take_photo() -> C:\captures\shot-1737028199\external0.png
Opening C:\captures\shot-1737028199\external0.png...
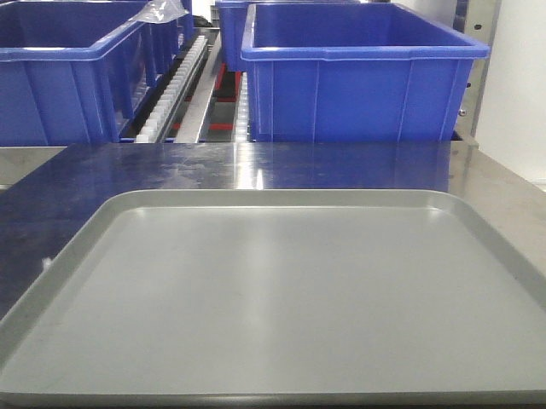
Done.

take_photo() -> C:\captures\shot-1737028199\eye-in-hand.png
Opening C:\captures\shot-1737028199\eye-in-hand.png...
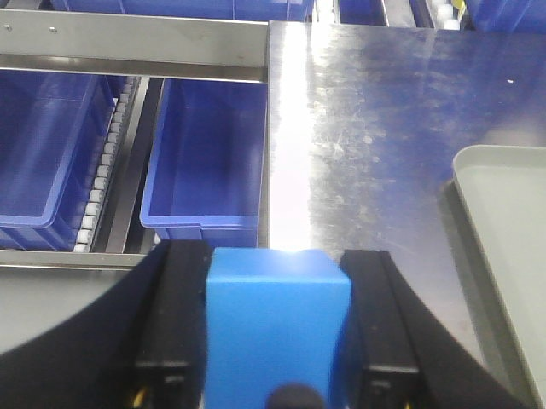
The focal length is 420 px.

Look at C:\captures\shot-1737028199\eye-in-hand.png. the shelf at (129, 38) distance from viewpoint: 54 cm
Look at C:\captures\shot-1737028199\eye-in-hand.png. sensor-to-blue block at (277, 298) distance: 9 cm
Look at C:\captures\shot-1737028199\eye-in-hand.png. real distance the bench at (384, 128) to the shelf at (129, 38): 35 cm
